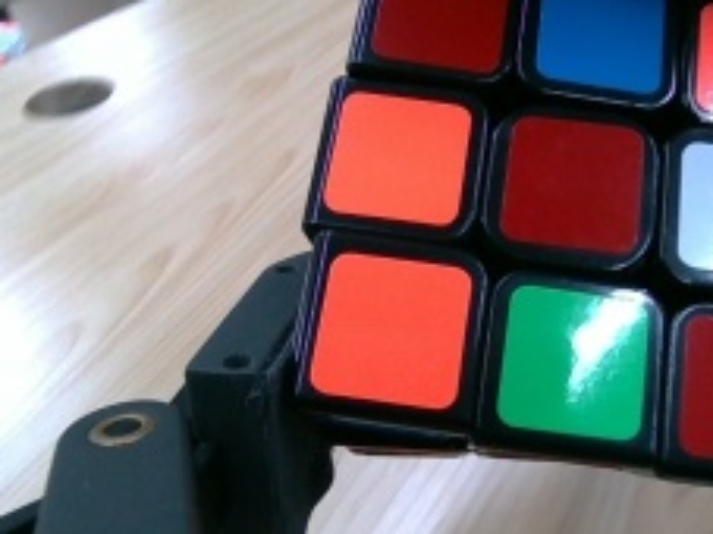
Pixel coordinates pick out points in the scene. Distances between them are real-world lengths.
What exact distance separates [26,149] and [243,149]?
0.385 ft

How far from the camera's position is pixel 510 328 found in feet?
0.242

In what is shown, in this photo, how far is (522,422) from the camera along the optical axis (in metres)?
0.071

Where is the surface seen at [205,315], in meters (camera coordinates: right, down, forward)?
(-0.056, 0.019, 0.271)

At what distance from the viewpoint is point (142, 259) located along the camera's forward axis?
0.999ft

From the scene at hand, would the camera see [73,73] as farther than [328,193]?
Yes

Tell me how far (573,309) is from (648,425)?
0.015 m

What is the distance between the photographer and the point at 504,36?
3.24 inches

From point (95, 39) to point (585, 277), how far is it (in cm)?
49.8

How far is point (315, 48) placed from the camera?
0.453 meters

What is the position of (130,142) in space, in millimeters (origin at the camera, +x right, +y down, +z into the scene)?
(-116, -65, 385)

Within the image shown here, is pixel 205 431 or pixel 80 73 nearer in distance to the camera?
pixel 205 431

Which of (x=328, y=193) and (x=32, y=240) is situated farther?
(x=32, y=240)

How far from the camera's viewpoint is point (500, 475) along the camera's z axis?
19.8cm

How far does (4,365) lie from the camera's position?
0.874 ft

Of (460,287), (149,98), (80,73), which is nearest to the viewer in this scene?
(460,287)

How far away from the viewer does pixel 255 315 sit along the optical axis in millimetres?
86

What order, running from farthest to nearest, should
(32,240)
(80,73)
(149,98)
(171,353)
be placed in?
(80,73), (149,98), (32,240), (171,353)

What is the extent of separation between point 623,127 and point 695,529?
0.145m

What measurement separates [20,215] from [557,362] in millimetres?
323

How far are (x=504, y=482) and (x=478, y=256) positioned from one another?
0.450 feet

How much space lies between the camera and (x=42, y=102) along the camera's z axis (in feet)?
1.431

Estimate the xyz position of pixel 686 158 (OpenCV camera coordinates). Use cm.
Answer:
(3.9, -1.3, 7.6)
